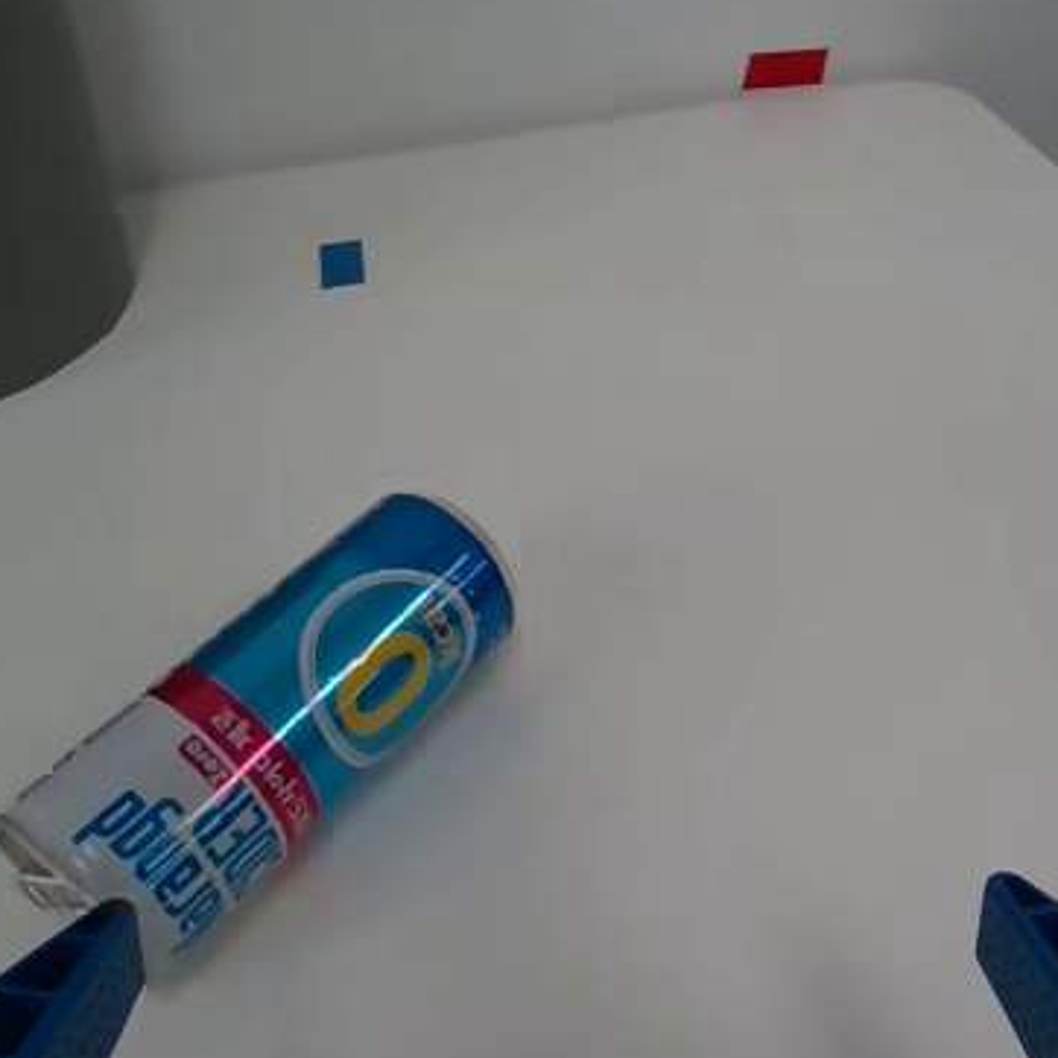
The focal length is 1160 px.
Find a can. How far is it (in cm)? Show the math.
Location: (258, 732)
Opposite edges: (199, 649), (334, 810)
Size in the image = √((334 − 199)² + (810 − 649)²) = 210 px
Actual size ≈ 5.0 cm
Depth = focal length × actual size / size in the image = 1160 × 5.0 / 210 = 27.6 cm
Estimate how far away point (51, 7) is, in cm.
39.9
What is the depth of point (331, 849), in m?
0.293
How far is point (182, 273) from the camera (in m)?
0.500
